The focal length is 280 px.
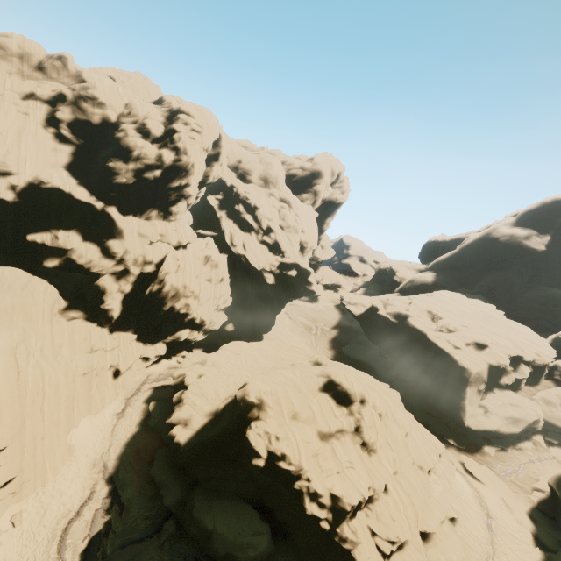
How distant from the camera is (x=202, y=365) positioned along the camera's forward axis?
111 ft

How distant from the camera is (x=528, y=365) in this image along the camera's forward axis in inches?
1793

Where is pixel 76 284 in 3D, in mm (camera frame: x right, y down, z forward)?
(-26565, 514, 36562)

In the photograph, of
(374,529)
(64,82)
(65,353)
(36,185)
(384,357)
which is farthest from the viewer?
(384,357)

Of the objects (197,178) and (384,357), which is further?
(384,357)

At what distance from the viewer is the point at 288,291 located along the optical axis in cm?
5822

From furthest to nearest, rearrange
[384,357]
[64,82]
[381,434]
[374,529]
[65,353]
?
[384,357] > [64,82] > [65,353] > [381,434] > [374,529]

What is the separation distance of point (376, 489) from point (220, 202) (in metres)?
57.2

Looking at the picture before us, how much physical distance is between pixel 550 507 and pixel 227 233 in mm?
59146

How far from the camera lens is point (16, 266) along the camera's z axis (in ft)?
108

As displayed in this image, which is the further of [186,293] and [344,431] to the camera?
[186,293]

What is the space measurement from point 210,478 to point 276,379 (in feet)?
30.3

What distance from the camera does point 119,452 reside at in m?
26.4

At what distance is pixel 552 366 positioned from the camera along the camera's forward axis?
46.9m

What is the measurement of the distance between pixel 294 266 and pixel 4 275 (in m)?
43.0

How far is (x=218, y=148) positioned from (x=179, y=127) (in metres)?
10.0

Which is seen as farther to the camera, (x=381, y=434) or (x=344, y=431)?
(x=381, y=434)

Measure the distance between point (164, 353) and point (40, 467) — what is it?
1941 cm

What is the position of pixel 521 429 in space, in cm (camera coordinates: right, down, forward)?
(3323, 2056, 3859)

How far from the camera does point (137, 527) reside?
20.7m

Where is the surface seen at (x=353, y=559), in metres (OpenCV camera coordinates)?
(4.71, 17.98, 18.06)

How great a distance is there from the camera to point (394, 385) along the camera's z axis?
53062 millimetres

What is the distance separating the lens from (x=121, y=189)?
37.2 m
